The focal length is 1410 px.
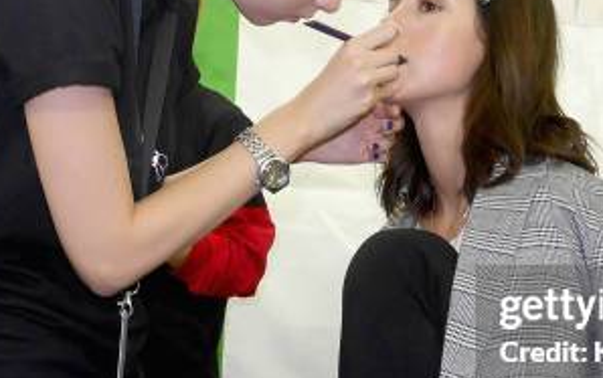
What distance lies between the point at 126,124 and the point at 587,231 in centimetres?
55

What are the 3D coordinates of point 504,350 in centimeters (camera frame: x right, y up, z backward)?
(20, -16, -139)

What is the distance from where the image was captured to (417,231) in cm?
149

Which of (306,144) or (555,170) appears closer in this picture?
(306,144)

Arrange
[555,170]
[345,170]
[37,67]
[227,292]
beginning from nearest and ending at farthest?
[37,67] < [555,170] < [227,292] < [345,170]

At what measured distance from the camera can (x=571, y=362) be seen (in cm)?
139

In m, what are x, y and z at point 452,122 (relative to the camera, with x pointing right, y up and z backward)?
(0.18, 0.08, -1.70)

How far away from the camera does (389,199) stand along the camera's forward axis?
1.83 meters

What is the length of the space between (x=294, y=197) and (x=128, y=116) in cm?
202

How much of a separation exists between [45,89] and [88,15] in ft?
0.21

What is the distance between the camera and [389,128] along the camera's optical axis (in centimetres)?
158

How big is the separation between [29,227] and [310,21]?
43 centimetres

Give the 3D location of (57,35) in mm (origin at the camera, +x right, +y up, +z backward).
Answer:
(-176, 111, -1027)

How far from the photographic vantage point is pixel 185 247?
1.13m

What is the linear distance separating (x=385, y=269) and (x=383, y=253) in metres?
0.02

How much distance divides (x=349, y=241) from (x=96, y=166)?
215cm

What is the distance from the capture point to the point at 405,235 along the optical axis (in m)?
1.48

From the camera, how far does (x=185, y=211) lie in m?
1.09

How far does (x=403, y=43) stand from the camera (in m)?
1.71

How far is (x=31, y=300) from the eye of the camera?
1.08 metres

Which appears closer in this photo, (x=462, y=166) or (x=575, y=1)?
(x=462, y=166)

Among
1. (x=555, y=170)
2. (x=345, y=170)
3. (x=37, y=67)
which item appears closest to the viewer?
(x=37, y=67)

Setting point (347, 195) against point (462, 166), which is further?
point (347, 195)
